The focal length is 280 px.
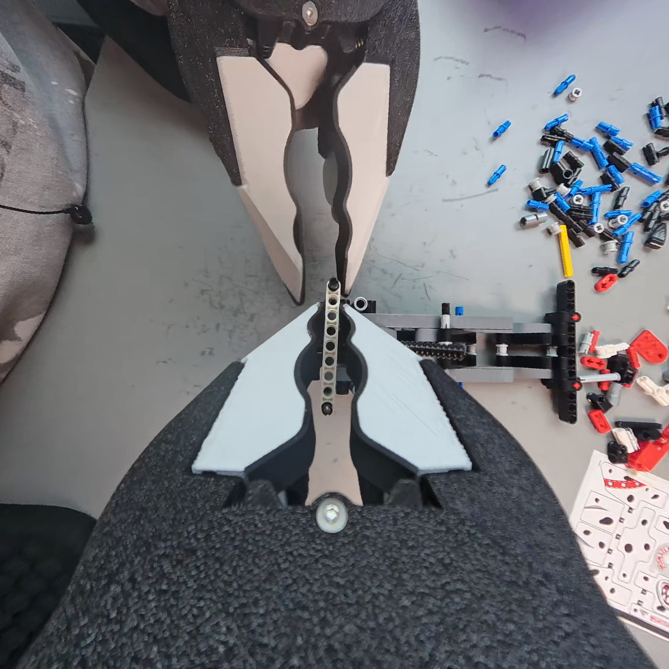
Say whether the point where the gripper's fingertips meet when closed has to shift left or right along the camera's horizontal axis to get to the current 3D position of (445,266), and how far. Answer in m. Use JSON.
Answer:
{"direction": "right", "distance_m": 0.086}

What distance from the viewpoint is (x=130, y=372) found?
215 mm

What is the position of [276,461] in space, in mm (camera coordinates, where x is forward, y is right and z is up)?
(66, -14, -30)

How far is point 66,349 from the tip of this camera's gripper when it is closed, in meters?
0.216

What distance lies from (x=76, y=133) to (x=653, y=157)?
436 mm

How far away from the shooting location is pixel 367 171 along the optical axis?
13.2 cm

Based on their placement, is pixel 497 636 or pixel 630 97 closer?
pixel 497 636

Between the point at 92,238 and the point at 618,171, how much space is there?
0.408 meters

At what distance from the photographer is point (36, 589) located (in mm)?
190

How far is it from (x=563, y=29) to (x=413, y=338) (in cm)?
28.3

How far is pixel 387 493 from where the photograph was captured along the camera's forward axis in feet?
0.246

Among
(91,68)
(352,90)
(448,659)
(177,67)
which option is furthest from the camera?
(91,68)

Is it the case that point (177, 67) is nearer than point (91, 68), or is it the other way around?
point (177, 67)

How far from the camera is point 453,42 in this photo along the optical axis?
0.733 ft

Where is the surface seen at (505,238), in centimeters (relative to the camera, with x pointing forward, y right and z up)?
(21.8, 13.2, 7.4)

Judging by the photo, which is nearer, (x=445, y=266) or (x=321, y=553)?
(x=321, y=553)

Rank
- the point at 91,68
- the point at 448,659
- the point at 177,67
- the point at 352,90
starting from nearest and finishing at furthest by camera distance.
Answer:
the point at 448,659, the point at 352,90, the point at 177,67, the point at 91,68

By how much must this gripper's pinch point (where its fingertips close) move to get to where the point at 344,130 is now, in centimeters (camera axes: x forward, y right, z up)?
(-3.1, 0.4, 7.4)

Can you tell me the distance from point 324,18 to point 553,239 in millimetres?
212

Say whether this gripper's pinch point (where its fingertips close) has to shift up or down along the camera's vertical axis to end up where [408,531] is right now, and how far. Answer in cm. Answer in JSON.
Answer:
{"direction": "down", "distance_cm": 4.9}

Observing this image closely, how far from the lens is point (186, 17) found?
0.306ft

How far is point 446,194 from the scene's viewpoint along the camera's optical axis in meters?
0.219

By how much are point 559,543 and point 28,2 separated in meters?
0.417

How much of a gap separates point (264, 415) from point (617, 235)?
0.287 meters

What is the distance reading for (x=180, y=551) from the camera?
0.154 feet

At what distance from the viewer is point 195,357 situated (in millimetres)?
215

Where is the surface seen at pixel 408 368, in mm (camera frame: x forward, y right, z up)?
(93, 25, -11)
